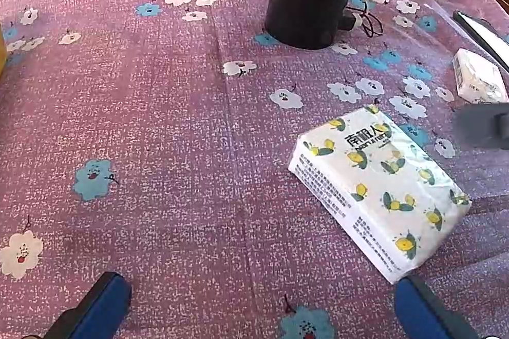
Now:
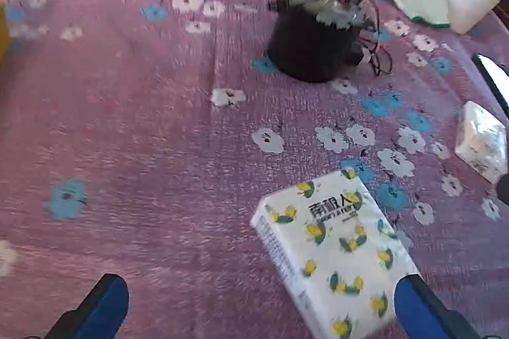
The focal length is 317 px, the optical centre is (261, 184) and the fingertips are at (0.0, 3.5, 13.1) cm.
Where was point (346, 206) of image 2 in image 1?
[379, 135]
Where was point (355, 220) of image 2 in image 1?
[390, 146]
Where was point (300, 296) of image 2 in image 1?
[356, 226]
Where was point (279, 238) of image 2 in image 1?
[324, 170]
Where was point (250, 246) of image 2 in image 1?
[293, 193]
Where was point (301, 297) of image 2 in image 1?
[357, 227]
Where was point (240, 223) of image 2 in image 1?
[277, 173]
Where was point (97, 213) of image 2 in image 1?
[128, 186]
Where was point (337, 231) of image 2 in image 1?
[376, 157]
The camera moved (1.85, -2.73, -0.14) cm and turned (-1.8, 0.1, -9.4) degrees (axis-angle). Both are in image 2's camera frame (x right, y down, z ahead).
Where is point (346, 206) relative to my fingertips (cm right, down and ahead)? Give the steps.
Same point in image 1: (379, 135)
Lens distortion: small
With the camera's turn undone = (379, 135) rotated by (1.8, -0.1, 9.4) degrees = (386, 145)
Shift in y = 145 − 206 = -61 px
Pixels from centre = 145 − 184 = -39 px
Depth = (focal length × move down − pixels from centre × move ahead) ÷ shift = (317 × (-2.73) − (-39) × (-0.14)) ÷ (-61) = (-865.41 − 5.46) ÷ (-61) = -870.87 ÷ (-61) = 14.3 cm
Right of the camera = (x − centre x) × depth ÷ focal length = (346 − 261) × 14.3 ÷ 317 = 3.8 cm
Down from the camera = (y − centre y) × depth ÷ focal length = (206 − 184) × 14.3 ÷ 317 = 1.0 cm
From the fingertips = (right, down, depth) − fingertips = (3.8, 1.0, 14.3) − (0.0, 3.5, 13.1) = (3.8, -2.5, 1.2) cm
If I closed now, would that point be between the fingertips? no
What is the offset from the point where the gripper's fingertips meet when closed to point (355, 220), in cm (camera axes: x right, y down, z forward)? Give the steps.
Same point in image 1: (390, 146)
Lens distortion: small
With the camera's turn undone = (390, 146) rotated by (1.8, -0.1, 9.4) degrees = (395, 158)
Shift in y = 158 − 220 = -62 px
Pixels from centre = 158 − 184 = -26 px
Depth = (focal length × move down − pixels from centre × move ahead) ÷ shift = (317 × (-2.73) − (-26) × (-0.14)) ÷ (-62) = (-865.41 − 3.64) ÷ (-62) = -869.05 ÷ (-62) = 14.0 cm
Right of the camera = (x − centre x) × depth ÷ focal length = (355 − 261) × 14.0 ÷ 317 = 4.2 cm
Down from the camera = (y − centre y) × depth ÷ focal length = (220 − 184) × 14.0 ÷ 317 = 1.6 cm
From the fingertips = (right, down, depth) − fingertips = (4.2, 1.6, 14.0) − (0.0, 3.5, 13.1) = (4.2, -1.9, 0.9) cm
If I closed now, would that point be between the fingertips? maybe
